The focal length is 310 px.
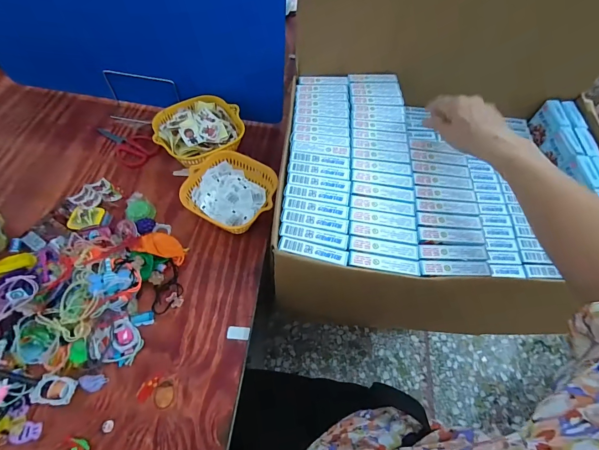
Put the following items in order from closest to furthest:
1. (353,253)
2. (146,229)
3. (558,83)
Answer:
1. (353,253)
2. (146,229)
3. (558,83)

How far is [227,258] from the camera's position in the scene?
0.51 m

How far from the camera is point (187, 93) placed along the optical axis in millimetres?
999

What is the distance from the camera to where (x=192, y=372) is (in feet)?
1.36

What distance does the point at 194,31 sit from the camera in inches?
36.09

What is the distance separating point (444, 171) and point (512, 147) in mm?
117

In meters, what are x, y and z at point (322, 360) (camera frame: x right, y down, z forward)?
(0.076, 0.449, 1.018)

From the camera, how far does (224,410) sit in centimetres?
39.2

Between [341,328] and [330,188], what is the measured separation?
0.76 m

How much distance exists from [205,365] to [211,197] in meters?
0.27

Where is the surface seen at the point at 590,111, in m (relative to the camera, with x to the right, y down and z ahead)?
(0.514, -0.200, 0.551)

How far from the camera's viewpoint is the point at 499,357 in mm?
1046

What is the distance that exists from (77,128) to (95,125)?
3.8 centimetres

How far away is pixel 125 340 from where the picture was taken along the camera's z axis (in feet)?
1.37

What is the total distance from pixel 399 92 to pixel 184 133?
39.5 centimetres

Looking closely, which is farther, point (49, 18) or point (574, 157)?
point (49, 18)

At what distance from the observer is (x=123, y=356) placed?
41.0cm

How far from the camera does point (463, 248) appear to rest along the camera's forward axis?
1.368 feet

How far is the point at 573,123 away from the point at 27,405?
923 mm

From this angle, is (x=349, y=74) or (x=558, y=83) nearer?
(x=349, y=74)

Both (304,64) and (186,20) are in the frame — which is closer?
(304,64)

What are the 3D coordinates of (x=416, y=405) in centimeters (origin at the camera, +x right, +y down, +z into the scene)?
(14.2, 21.9, 37.6)

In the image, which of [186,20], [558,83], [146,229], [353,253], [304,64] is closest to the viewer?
[353,253]
